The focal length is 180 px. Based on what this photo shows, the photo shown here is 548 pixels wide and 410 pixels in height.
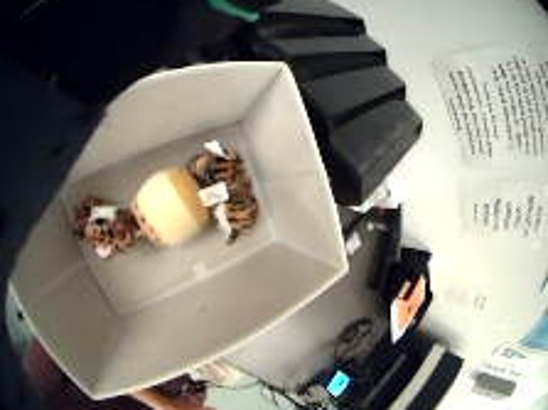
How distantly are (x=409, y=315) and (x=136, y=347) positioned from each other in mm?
707

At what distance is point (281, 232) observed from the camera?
0.332 metres

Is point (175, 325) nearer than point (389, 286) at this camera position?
Yes

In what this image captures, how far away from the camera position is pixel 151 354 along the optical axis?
0.465 feet

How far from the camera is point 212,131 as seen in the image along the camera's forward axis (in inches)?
11.41

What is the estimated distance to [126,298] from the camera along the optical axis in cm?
23.4

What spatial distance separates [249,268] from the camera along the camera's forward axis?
0.942 ft

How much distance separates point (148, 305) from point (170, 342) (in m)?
0.121

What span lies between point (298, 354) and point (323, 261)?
38.8cm

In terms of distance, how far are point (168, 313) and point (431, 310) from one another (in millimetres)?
985

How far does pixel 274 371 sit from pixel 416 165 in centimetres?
71.3

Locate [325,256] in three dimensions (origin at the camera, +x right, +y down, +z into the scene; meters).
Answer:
(0.071, 0.071, 0.245)

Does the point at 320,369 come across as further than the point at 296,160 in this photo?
Yes

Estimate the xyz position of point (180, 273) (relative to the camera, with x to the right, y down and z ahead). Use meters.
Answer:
(-0.157, 0.114, 0.280)

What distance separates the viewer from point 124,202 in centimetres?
23.1

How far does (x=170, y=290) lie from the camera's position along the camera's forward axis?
10.52 inches

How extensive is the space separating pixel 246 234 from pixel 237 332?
185 mm

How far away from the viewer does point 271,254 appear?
31.5 centimetres

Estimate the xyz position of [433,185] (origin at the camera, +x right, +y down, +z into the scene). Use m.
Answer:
(0.458, -0.059, 0.421)

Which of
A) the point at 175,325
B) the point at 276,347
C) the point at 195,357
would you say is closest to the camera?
the point at 195,357

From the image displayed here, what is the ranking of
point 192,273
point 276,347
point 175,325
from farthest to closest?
1. point 276,347
2. point 192,273
3. point 175,325

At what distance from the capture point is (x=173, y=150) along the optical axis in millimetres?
264

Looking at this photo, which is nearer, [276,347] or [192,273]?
[192,273]
